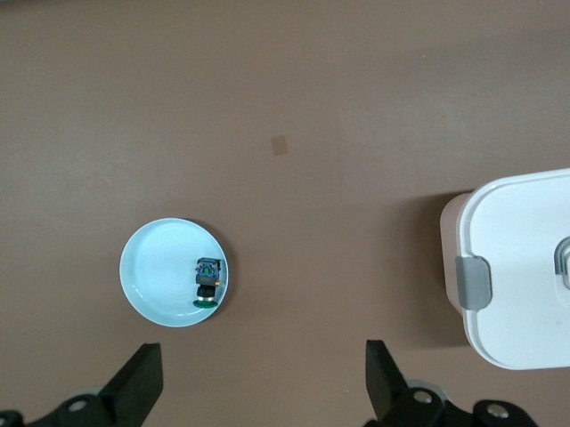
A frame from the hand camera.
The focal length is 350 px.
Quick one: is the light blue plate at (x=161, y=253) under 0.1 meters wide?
no
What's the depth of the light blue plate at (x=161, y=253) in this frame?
Around 58.5 centimeters.
